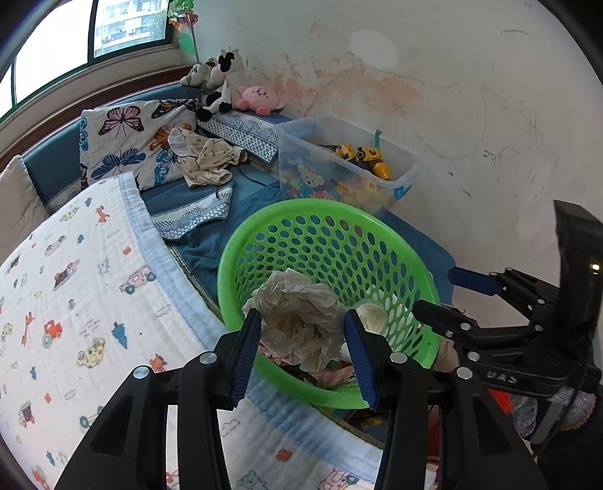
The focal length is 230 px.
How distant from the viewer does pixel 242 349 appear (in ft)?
0.274

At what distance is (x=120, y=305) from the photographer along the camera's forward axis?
0.634 ft

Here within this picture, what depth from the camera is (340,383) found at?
300mm

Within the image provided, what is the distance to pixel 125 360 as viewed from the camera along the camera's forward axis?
6.29 inches

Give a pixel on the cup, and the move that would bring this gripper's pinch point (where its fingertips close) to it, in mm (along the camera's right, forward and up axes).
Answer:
[371, 313], offset (109, 208, -53)

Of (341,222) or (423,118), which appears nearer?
(341,222)

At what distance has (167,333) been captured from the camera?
0.619ft

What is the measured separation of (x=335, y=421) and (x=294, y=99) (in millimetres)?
1110

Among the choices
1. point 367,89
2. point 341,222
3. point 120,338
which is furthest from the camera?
point 367,89

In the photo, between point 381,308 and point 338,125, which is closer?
point 381,308

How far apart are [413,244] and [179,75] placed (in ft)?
5.225

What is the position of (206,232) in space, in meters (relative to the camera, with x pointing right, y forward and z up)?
(-0.287, 0.665, 0.073)

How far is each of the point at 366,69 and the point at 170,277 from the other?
0.877 metres

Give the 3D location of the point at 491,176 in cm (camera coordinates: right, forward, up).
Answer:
(63.2, 53.9, 26.6)

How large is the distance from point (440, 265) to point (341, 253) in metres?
0.567

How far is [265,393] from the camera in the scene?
0.171m

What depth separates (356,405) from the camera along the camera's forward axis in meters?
0.164

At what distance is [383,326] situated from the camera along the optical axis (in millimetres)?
334
